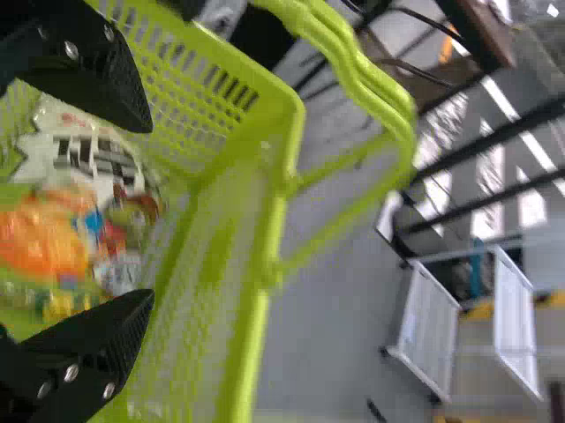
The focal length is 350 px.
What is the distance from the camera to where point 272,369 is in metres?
1.242

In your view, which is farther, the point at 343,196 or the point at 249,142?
the point at 343,196

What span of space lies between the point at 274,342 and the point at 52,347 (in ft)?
4.155

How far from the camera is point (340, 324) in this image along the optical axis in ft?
4.903

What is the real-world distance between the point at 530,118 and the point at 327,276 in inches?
43.78

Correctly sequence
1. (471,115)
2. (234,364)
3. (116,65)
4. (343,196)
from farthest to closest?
(471,115), (343,196), (234,364), (116,65)

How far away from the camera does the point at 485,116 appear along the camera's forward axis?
3726mm

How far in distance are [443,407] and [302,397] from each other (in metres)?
0.774

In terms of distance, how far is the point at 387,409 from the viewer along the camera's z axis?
146.5 cm

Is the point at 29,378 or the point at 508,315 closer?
the point at 29,378

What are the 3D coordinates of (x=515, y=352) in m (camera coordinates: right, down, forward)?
(0.794, 0.501, 1.196)

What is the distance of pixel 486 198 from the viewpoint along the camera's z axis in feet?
5.519

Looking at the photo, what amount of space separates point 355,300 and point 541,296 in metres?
0.905

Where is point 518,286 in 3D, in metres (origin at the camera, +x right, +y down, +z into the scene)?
(1.046, 0.351, 1.554)

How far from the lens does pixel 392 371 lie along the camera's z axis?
1.561m

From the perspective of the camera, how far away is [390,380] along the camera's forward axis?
1.533 metres

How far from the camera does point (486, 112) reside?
12.467 feet
